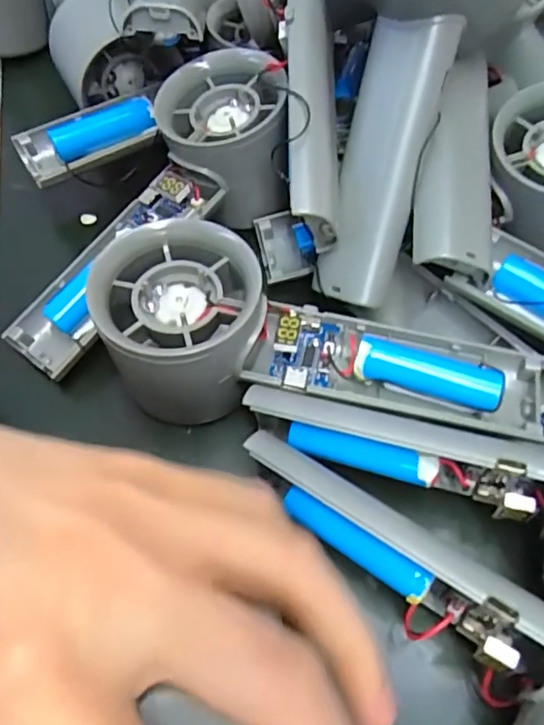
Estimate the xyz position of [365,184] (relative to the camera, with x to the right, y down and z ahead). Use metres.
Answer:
(0.036, -0.069, 0.212)

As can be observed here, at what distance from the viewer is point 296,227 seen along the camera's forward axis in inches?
9.73

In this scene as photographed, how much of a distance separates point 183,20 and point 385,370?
16.3cm

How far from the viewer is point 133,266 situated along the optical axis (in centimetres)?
19.6

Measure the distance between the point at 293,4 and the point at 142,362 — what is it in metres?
0.154

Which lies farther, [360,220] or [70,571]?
[360,220]

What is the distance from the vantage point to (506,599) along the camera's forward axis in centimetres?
14.8

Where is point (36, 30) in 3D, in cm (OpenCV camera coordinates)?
(-13.8, -19.5, 32.3)

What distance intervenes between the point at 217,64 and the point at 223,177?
0.178ft

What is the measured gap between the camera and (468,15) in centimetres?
19.4

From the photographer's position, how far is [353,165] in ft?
0.704

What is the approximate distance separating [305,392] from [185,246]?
0.225ft

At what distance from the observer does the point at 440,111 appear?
0.202 metres

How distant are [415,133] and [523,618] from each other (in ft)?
0.537

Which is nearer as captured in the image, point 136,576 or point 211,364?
point 136,576

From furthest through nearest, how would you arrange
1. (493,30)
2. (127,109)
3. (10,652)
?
(127,109) > (493,30) > (10,652)

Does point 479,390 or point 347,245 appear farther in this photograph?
point 347,245

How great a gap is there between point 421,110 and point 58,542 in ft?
0.606

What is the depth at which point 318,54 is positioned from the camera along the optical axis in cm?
21.0

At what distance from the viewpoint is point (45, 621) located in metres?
0.102

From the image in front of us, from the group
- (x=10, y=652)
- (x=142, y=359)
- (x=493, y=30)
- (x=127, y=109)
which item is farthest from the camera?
(x=127, y=109)

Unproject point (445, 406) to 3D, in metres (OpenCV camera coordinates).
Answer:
(0.061, 0.016, 0.193)

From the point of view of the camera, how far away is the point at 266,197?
0.801ft
